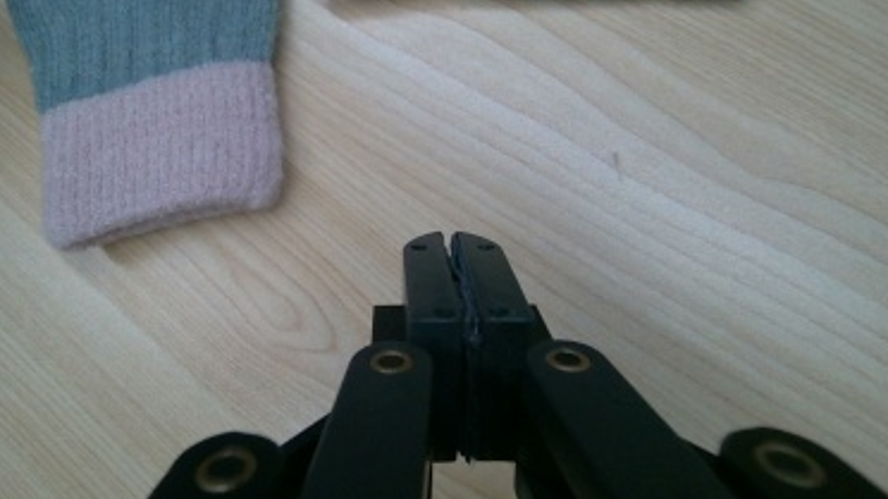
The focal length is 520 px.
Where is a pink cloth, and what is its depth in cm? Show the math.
Pixel: (165, 149)
Endpoints: (44, 178), (277, 127)
Size in the image = √((277 − 44)² + (178 − 127)²) = 239 px
Physical size ≈ 7.9 cm
Distance from the camera = focal length × physical size / size in the image = 520 × 7.9 / 239 = 17.2 cm
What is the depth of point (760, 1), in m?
0.173
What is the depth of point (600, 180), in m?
0.167
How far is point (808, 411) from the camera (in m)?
0.147
